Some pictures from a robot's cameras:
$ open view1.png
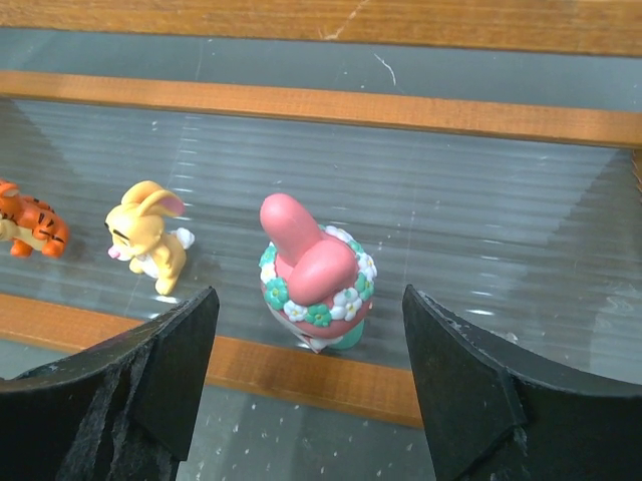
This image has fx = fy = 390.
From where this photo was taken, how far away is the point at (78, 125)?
290 mm

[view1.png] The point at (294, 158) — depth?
256 mm

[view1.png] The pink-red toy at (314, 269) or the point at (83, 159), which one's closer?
The pink-red toy at (314, 269)

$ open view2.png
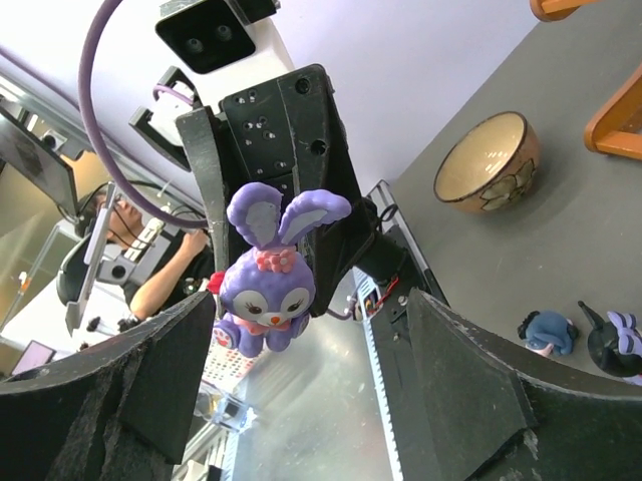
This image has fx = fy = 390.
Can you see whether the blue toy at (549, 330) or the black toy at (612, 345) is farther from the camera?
The blue toy

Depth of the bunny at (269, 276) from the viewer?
137 mm

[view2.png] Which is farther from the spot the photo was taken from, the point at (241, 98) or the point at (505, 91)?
The point at (505, 91)

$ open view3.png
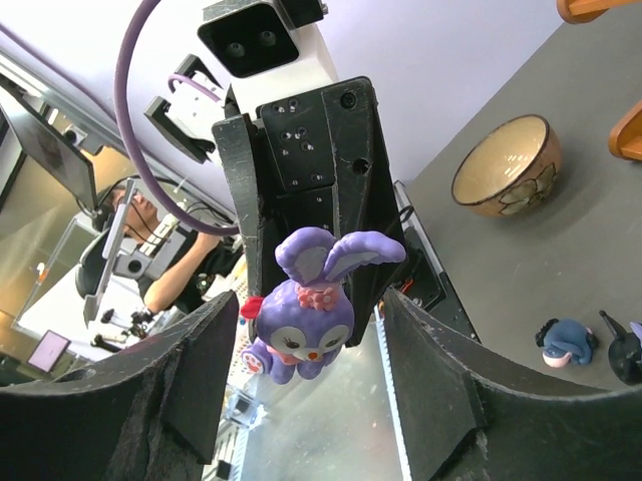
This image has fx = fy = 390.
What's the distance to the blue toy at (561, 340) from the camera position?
302 mm

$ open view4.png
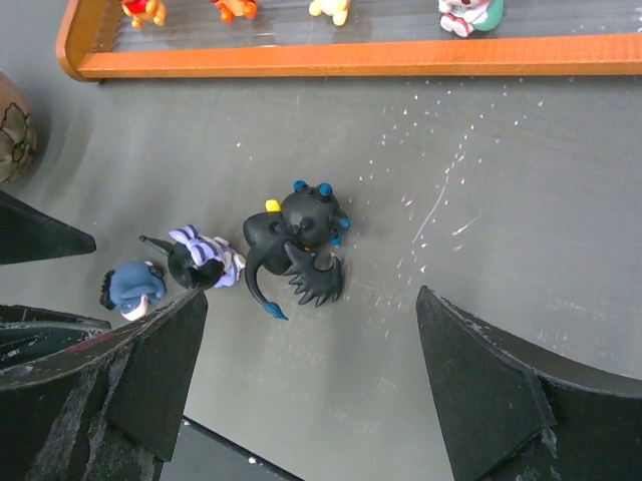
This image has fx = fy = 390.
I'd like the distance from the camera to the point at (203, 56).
284 mm

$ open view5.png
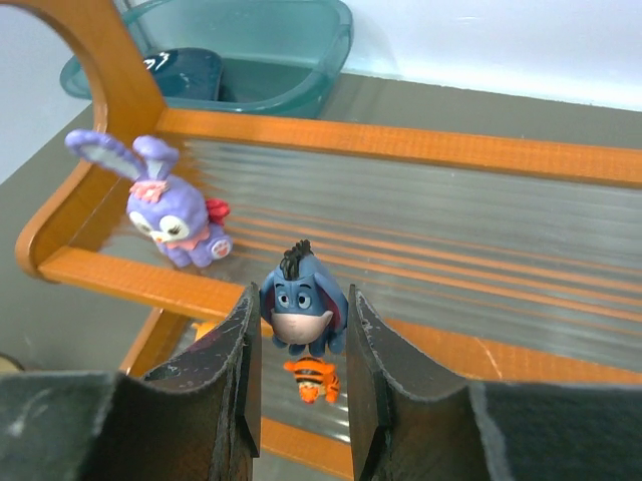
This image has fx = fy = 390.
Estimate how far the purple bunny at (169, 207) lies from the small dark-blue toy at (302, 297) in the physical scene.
80 mm

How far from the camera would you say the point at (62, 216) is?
228 mm

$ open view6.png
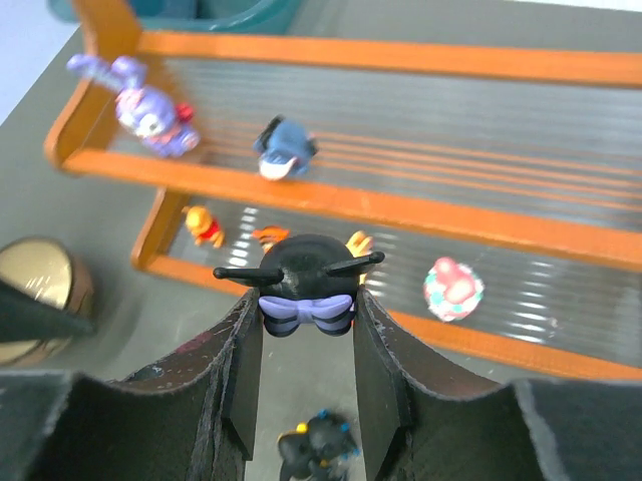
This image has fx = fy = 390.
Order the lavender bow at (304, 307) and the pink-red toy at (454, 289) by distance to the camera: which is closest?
The lavender bow

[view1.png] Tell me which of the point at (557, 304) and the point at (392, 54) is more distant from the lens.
The point at (392, 54)

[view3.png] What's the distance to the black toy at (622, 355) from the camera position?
245 mm

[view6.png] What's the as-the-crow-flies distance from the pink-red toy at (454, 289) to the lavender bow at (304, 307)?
192 mm

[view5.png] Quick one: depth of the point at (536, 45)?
461 mm

